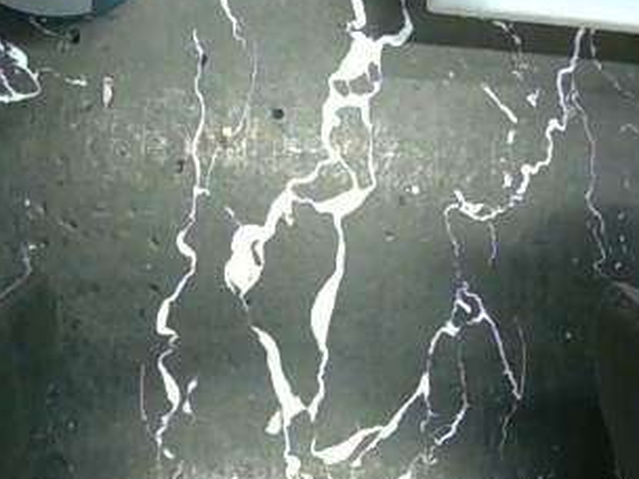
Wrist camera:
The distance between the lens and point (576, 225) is 30.0 cm.
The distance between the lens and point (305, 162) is 27.8 cm.
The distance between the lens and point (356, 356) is 28.0 cm.
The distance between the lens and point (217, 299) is 27.0 cm.
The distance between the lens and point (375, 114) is 28.3 cm.
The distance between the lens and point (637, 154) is 30.6 cm.
